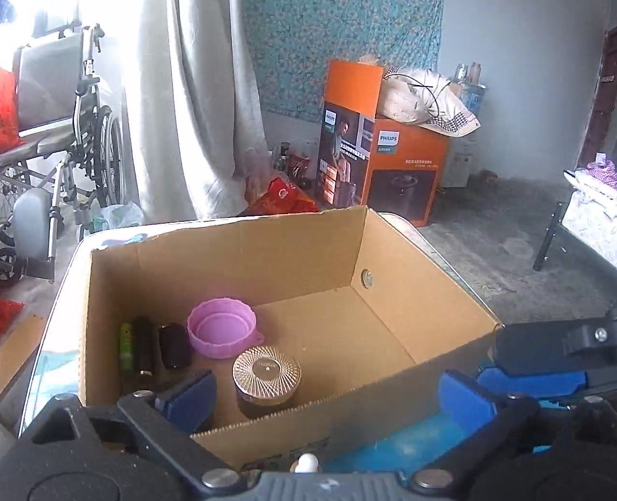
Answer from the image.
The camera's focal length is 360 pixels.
depth excess of the spot at (559, 134) over the spot at (492, 112) = 0.4 metres
the spot at (463, 208)–the spot at (549, 45) distance = 1.9 metres
the spot at (463, 208) observed depth = 2.0 metres
the spot at (549, 45) range from camera = 2.2 metres
3D distance between the spot at (472, 398) and the spot at (238, 90) = 1.4 metres
